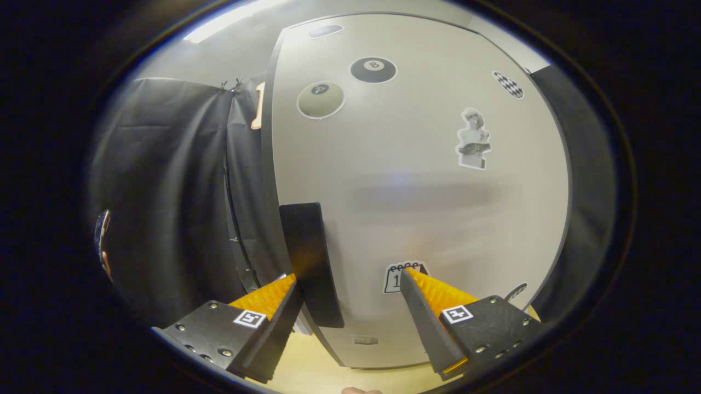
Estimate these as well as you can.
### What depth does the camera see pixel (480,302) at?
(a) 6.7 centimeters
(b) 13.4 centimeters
a

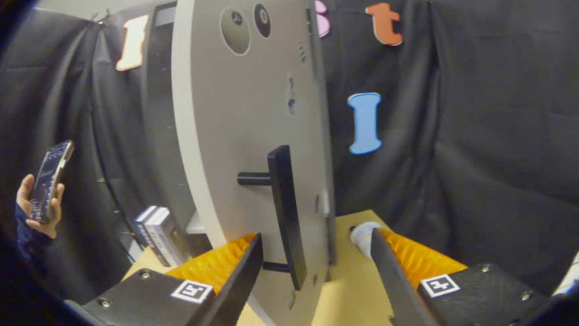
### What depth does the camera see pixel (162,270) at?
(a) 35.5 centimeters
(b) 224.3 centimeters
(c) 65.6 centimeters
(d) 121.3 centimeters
c

